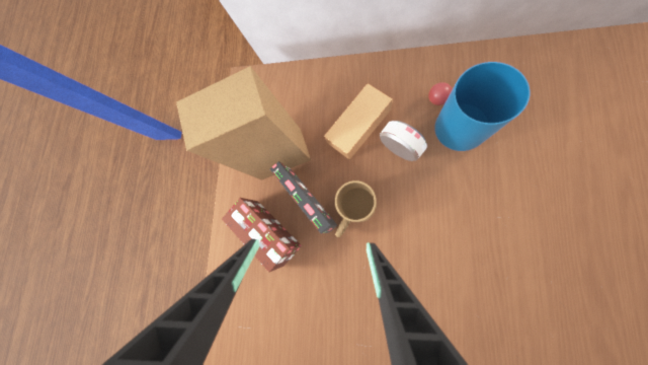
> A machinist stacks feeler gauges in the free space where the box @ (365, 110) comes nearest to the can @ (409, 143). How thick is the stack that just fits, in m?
0.025
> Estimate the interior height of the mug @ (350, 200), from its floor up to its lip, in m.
0.065
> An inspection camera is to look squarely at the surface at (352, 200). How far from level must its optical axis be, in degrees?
90
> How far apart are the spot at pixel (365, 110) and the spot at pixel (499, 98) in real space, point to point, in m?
0.230
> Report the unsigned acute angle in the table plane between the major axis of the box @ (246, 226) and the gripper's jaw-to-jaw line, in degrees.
40
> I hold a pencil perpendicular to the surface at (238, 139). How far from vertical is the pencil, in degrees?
90
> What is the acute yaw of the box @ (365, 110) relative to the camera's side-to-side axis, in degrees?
49
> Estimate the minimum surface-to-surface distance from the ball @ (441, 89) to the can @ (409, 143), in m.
0.089
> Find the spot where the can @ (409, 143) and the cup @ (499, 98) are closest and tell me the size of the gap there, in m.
0.040
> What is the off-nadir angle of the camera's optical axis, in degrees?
16
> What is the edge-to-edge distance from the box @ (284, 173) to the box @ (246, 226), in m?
0.063
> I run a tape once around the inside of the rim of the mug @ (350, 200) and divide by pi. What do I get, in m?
0.067
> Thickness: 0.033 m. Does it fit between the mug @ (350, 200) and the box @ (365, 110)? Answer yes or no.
Yes
